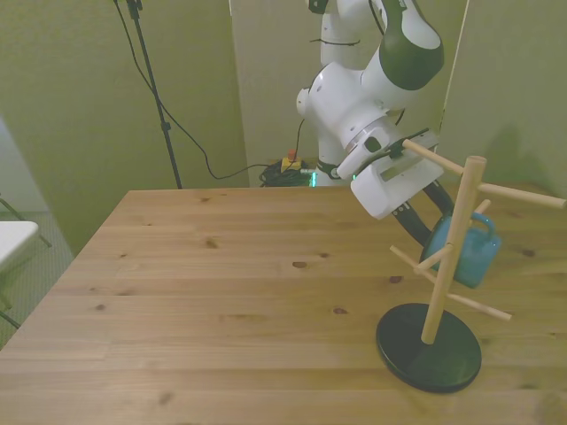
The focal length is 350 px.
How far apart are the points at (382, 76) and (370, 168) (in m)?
0.16
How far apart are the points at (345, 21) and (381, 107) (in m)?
0.23
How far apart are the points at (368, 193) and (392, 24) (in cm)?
25.8
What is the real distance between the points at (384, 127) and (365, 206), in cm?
12.9
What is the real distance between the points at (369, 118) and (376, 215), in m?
0.15
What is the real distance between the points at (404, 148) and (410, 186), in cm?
8.3
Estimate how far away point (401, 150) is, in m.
0.54
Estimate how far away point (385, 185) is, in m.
0.50
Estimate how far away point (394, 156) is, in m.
0.53
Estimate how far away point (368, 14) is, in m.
0.65
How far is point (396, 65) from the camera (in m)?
0.50
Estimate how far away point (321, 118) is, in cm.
57.2
